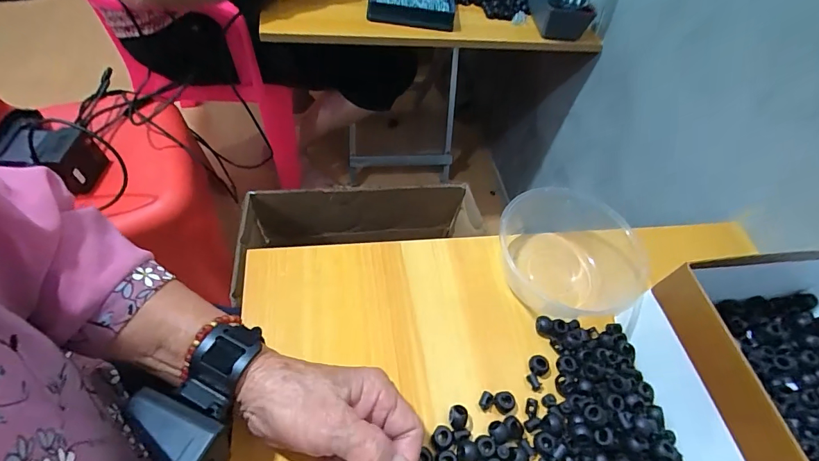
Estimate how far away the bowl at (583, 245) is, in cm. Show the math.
Edge pixels: (502, 252), (644, 252)
Real span ≈ 14.9 cm
Span in pixels = 644 - 502 = 142 px
Focal length ≈ 410 px
Depth = focal length · real span / span in pixels = 410 · 14.9 / 142 = 43.0 cm
